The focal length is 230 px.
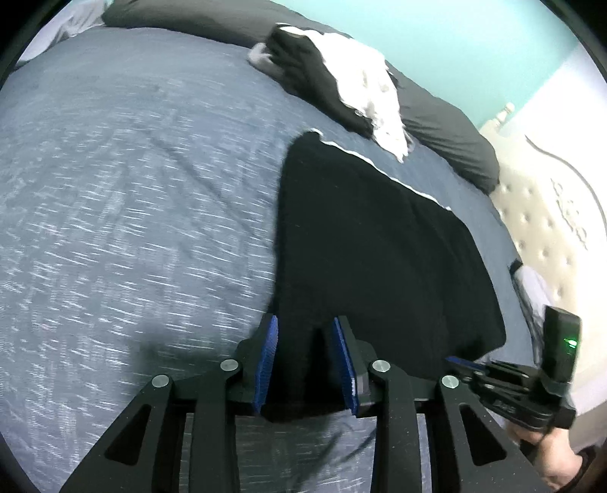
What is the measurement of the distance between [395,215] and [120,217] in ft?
0.960

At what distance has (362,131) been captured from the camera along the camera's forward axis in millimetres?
429

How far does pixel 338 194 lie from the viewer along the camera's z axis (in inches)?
9.52

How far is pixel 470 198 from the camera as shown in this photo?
732 mm

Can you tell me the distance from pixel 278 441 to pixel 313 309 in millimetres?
98

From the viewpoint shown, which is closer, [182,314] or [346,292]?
[182,314]

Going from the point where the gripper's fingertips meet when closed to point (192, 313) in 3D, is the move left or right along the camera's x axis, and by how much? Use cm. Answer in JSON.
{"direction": "left", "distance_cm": 6.8}

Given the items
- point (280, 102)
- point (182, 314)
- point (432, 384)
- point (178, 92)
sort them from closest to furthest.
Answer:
1. point (432, 384)
2. point (182, 314)
3. point (178, 92)
4. point (280, 102)

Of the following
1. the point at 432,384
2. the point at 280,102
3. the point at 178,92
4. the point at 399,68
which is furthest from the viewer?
the point at 399,68

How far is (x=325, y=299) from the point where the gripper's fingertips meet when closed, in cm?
4.6

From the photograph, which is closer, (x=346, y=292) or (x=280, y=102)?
(x=346, y=292)

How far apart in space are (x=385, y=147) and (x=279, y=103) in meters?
0.281

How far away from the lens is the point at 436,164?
689 millimetres

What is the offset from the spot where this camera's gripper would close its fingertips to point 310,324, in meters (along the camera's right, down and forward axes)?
(0.004, 0.011, 0.028)

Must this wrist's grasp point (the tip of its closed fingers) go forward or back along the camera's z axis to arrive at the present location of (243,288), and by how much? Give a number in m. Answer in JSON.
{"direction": "forward", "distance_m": 0.026}

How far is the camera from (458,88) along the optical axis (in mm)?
765

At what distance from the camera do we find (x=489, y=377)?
15.9cm

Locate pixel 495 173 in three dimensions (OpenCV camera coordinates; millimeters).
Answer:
(956, -428, 824)

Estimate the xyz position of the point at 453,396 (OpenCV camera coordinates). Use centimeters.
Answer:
(4.8, 4.5, 5.5)

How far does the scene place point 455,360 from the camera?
0.703 ft

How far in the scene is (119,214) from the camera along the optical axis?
0.127 meters

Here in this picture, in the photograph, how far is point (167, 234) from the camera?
142mm

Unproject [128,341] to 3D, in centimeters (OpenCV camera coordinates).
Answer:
(-10.1, 4.7, 10.1)

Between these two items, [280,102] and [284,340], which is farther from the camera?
[280,102]

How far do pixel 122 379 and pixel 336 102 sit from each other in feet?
1.679

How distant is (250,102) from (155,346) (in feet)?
1.107

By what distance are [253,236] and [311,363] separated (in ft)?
0.340
